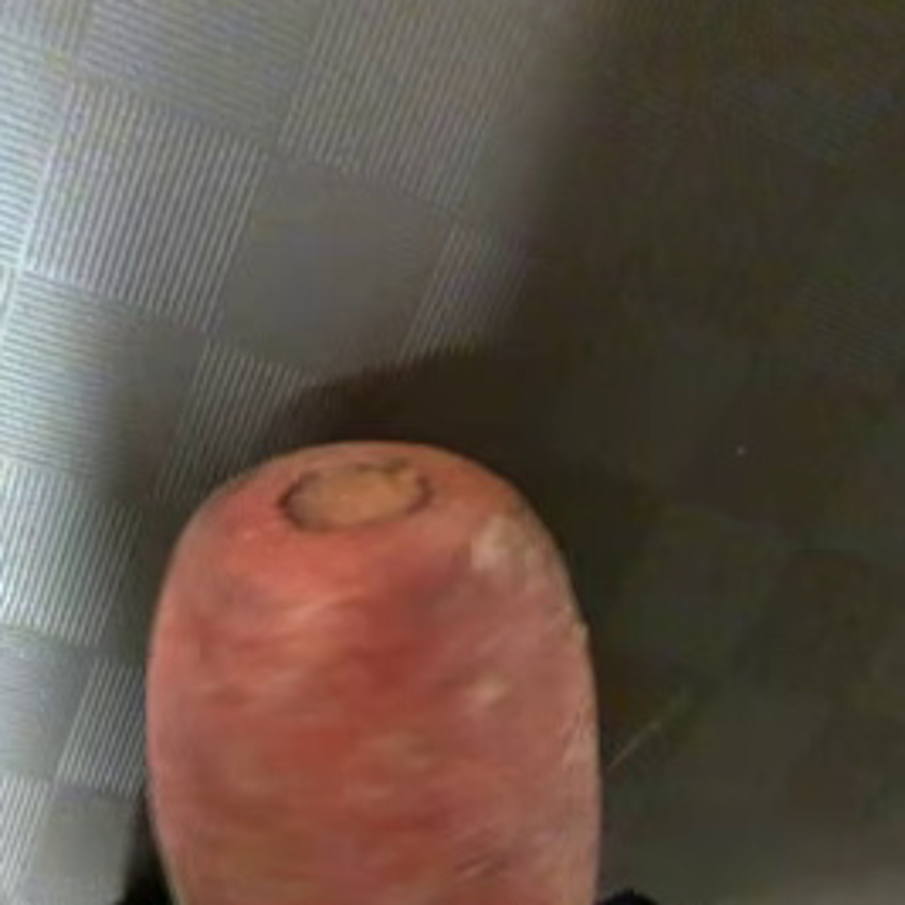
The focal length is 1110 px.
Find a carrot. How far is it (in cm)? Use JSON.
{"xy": [374, 693], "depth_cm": 6.4}
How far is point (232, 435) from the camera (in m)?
0.07
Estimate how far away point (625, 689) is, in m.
0.09
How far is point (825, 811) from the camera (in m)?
0.10
